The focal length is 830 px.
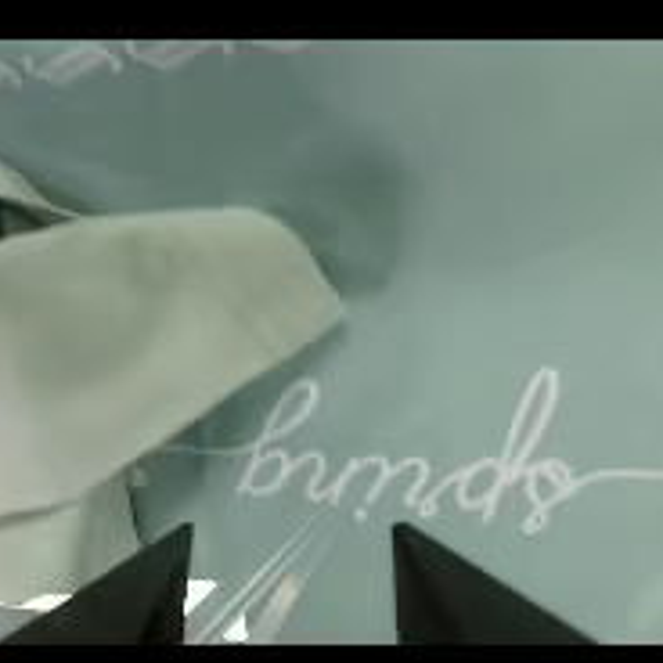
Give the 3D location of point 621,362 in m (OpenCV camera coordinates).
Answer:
(0.073, 0.008, 0.213)

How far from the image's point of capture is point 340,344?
24.1 centimetres

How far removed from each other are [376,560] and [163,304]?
0.336 ft

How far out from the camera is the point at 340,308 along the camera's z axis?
9.39 inches

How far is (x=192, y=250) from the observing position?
243 millimetres

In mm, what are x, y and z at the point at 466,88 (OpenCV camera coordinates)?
(33, -60, 210)

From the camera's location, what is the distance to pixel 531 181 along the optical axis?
21.1 cm

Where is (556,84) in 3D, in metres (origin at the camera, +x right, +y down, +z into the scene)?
(0.053, -0.058, 0.203)

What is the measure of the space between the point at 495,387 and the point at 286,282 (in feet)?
0.22

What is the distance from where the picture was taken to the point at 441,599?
155 millimetres

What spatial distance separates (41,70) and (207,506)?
0.15m

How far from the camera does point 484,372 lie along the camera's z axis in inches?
8.94

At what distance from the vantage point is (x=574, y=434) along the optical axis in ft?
0.73

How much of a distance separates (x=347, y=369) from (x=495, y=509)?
0.06 meters

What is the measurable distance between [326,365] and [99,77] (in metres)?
0.11

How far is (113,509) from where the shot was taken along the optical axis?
0.28 metres

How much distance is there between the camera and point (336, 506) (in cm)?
25.5

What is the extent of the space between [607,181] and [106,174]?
0.477 feet
